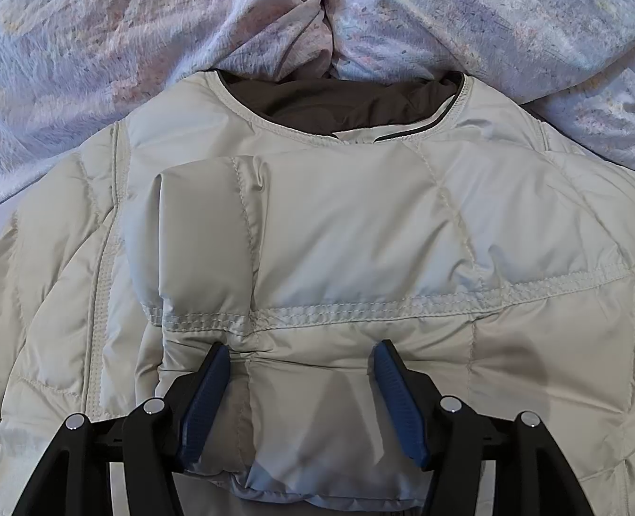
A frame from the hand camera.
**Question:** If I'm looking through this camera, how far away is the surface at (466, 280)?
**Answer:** 0.12m

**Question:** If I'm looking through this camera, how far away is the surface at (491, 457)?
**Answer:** 0.06m

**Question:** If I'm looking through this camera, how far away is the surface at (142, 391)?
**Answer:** 0.10m

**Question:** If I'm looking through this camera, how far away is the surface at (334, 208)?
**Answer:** 0.12m

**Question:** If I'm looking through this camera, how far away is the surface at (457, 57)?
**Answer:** 0.19m

